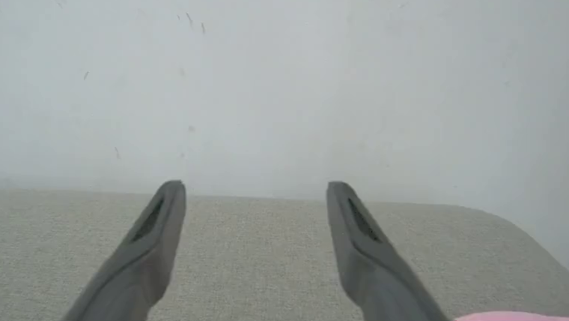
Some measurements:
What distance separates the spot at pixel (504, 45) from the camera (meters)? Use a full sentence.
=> Along the camera's viewing axis, the spot at pixel (504, 45) is 0.523m out.
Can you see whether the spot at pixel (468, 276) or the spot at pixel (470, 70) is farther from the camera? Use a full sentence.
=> As for the spot at pixel (468, 276) and the spot at pixel (470, 70), the farther away is the spot at pixel (470, 70).
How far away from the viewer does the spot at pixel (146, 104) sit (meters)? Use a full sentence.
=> The spot at pixel (146, 104) sits 0.546m from the camera.
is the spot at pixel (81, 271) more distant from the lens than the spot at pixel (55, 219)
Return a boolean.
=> false
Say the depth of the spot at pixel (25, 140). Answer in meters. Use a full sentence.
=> The spot at pixel (25, 140) lies at roughly 0.567m from the camera.
